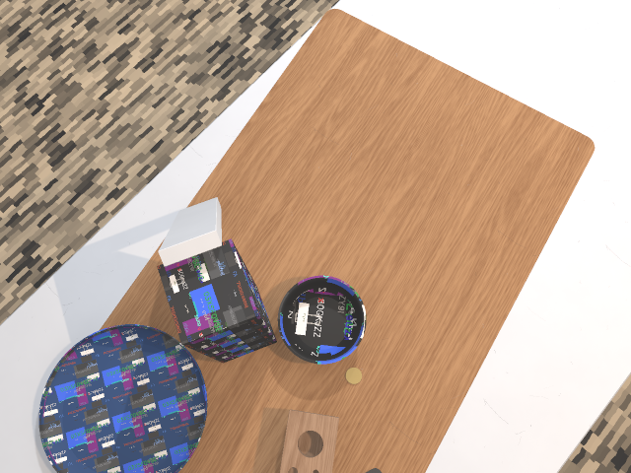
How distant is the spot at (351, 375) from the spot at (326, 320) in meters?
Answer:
0.069 metres
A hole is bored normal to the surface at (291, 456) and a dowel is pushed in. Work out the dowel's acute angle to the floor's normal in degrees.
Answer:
0 deg
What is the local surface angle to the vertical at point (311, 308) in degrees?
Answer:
90 deg
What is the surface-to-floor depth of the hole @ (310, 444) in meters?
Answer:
0.021 metres
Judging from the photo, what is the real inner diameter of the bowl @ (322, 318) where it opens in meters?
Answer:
0.094 metres
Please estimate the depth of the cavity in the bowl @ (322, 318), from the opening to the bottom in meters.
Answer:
0.030 metres
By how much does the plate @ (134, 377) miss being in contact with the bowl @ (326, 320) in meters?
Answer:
0.100 metres
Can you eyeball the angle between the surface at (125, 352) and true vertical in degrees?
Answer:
90 deg
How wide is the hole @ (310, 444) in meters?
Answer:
0.027 metres
